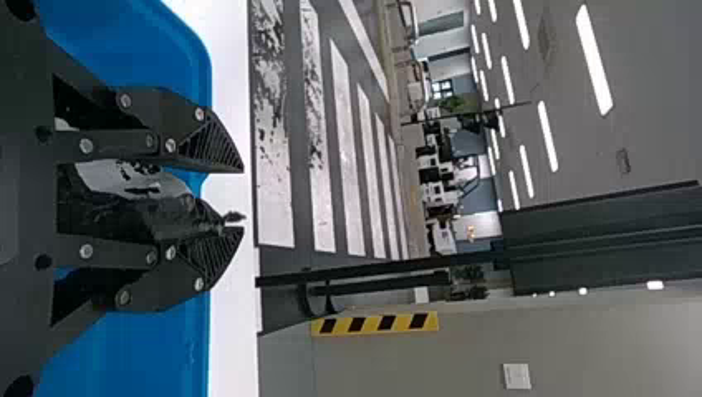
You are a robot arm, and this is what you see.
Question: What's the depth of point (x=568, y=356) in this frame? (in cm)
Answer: about 184 cm

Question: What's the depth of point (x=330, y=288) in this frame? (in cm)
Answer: about 234 cm

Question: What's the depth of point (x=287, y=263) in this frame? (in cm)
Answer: about 213 cm

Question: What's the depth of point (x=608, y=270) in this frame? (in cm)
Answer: about 133 cm

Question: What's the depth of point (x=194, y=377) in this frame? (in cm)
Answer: about 24 cm

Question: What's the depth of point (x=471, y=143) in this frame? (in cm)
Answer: about 812 cm

